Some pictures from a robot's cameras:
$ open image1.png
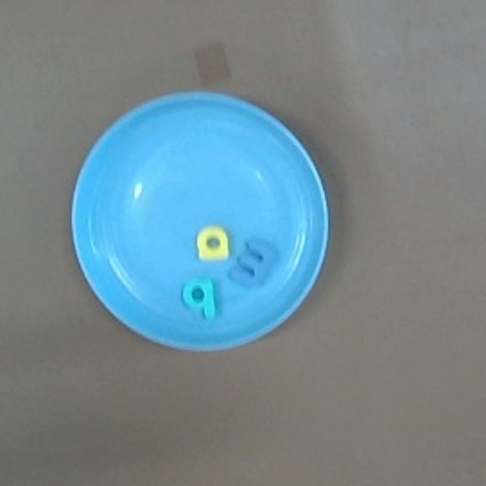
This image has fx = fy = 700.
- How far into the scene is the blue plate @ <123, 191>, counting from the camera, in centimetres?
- Approximately 54.8 cm.
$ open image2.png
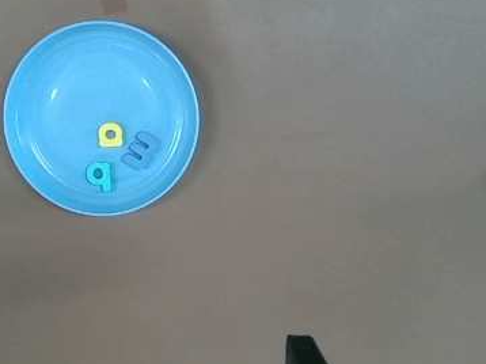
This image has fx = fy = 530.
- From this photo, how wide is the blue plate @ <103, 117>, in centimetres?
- 19.9 cm, roughly.
